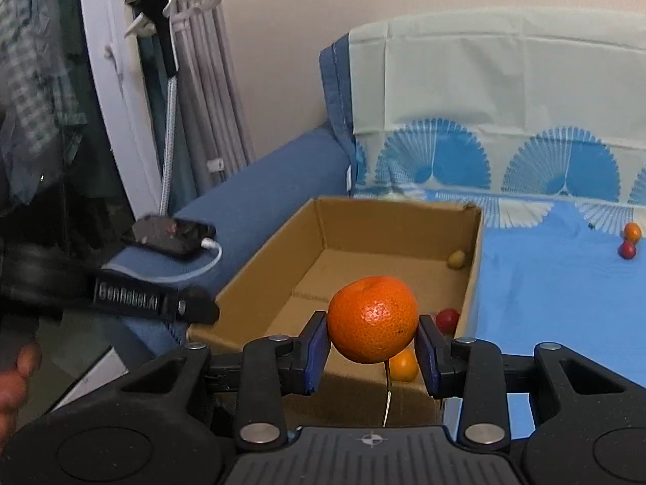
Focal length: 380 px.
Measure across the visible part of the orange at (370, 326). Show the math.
Actual size ≈ 3.2 cm
Edges: (365, 364), (378, 276)
Size in pixels = √((378 − 365)² + (364 − 276)²) = 89 px
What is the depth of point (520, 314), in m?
0.52
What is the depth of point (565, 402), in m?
0.06
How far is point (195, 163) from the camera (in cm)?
98.9
